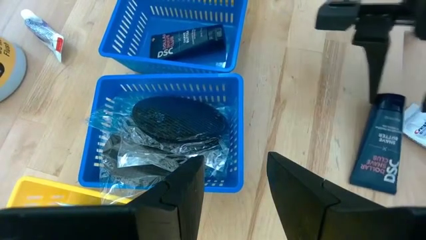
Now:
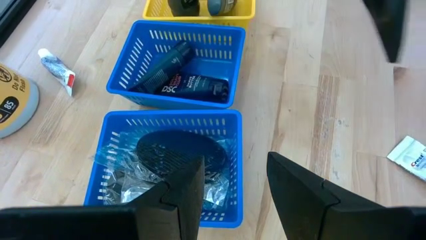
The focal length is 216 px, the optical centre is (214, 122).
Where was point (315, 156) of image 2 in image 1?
[317, 124]
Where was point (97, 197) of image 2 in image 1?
[93, 164]
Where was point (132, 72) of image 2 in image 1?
[126, 35]
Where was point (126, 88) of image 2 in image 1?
[120, 52]
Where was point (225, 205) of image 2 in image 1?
[225, 172]
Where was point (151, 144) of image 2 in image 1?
[148, 109]
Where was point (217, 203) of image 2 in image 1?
[217, 169]
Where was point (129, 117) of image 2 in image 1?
[123, 81]
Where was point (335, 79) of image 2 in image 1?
[342, 44]
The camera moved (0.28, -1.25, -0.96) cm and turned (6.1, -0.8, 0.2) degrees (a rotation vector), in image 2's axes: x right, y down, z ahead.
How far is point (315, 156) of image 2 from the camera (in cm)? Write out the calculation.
Same point in image 1: (317, 124)
Lens distortion: small
With the camera's turn undone = (317, 124) rotated by (-6.1, 0.8, -0.2) degrees = (321, 147)
Disparity in y = 147 - 156 = -9 px, too small to triangulate
Depth ≈ 25.6 cm
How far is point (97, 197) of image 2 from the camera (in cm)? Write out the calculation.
Same point in image 1: (93, 164)
Lens distortion: small
With the camera's turn undone = (93, 164) rotated by (-6.1, 0.8, -0.2) degrees = (94, 188)
Disparity in y = 188 - 197 = -9 px, too small to triangulate
Depth ≈ 21.4 cm
